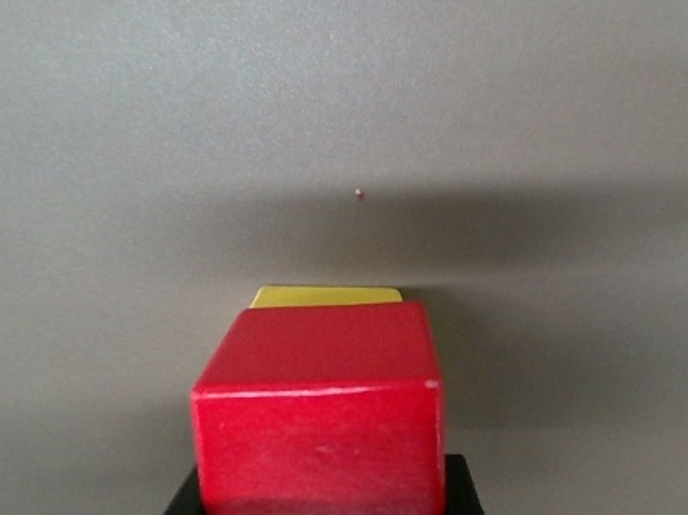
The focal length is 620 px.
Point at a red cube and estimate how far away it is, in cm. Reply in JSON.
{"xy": [315, 402], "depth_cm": 11.8}
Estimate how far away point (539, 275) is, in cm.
21.5
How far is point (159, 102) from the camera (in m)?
0.20
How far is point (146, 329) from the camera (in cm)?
21.4
